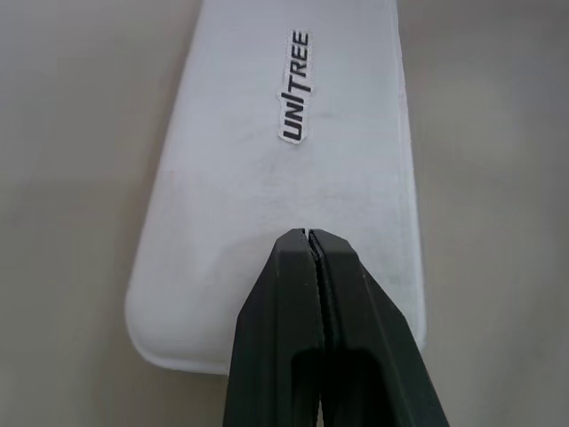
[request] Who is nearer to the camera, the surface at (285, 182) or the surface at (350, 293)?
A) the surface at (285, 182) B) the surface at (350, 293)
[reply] B
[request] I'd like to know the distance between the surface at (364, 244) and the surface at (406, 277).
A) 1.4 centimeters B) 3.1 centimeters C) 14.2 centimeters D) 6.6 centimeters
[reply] A
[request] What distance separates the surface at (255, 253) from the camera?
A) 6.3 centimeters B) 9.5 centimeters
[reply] B
